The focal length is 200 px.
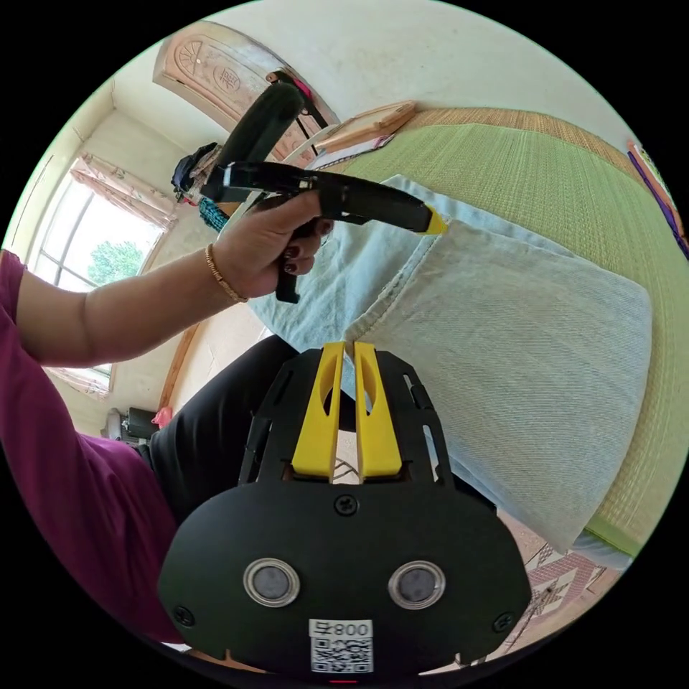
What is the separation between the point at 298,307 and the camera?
34.1 centimetres

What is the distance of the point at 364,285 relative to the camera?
11.39 inches

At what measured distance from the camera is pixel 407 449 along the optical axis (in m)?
0.07

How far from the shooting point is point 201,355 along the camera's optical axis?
217.5 centimetres

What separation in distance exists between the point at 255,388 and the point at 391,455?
0.29 meters

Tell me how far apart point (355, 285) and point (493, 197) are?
290 millimetres

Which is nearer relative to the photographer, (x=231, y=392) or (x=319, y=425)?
(x=319, y=425)

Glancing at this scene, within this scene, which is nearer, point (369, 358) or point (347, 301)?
point (369, 358)

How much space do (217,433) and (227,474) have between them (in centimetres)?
6.7

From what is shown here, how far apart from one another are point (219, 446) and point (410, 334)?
0.32 metres

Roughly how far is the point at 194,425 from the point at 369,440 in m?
0.35

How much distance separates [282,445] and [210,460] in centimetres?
29.7

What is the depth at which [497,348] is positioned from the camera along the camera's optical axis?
0.587 feet

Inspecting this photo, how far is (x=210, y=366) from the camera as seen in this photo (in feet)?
6.25

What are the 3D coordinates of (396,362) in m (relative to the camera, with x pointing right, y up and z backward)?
(0.025, -0.005, -0.103)

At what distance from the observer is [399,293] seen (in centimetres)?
24.6

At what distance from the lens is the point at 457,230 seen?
0.754 feet

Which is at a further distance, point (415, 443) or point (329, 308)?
point (329, 308)

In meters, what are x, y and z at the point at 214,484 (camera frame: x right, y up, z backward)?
(-0.201, -0.199, -0.226)

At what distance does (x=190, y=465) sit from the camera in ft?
0.76

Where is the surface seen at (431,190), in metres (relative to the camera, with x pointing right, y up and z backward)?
(0.161, 0.311, -0.296)

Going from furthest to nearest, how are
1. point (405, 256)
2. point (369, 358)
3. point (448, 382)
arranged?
point (405, 256), point (448, 382), point (369, 358)

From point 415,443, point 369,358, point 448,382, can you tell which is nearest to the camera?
point 415,443
